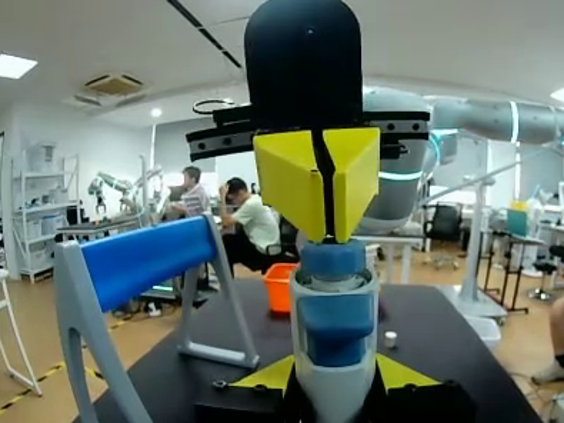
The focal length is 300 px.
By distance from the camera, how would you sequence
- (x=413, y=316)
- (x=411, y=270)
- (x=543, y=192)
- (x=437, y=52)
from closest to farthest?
(x=413, y=316) → (x=437, y=52) → (x=411, y=270) → (x=543, y=192)

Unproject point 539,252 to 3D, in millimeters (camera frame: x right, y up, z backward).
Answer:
(3592, -491, -3121)

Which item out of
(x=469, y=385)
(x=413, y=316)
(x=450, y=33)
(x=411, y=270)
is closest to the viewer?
(x=469, y=385)

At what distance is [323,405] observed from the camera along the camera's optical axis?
72 mm

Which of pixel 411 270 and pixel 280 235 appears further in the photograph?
pixel 411 270

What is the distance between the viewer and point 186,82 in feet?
13.105

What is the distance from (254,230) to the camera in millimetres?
2728

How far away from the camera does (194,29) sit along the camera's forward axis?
97.66 inches

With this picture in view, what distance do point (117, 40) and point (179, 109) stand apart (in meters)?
2.774

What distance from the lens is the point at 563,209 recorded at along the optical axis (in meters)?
3.304

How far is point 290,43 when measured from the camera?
153 mm

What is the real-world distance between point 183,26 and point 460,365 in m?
3.124

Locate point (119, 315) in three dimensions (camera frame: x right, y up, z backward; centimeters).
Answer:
(-153.4, -88.5, -238.7)

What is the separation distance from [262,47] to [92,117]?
231.56 inches

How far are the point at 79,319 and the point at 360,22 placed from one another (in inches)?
117.02

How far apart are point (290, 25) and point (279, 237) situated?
2.721 metres

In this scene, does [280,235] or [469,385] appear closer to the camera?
[469,385]

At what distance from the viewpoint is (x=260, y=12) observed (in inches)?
5.83

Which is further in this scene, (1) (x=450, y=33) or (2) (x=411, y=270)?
(2) (x=411, y=270)

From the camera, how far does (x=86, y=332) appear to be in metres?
0.215

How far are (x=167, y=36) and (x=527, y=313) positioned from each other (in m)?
4.432

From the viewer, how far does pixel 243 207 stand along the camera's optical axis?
2672 millimetres

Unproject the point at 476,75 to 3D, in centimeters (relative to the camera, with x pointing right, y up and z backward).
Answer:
(238.2, 185.7, -303.6)
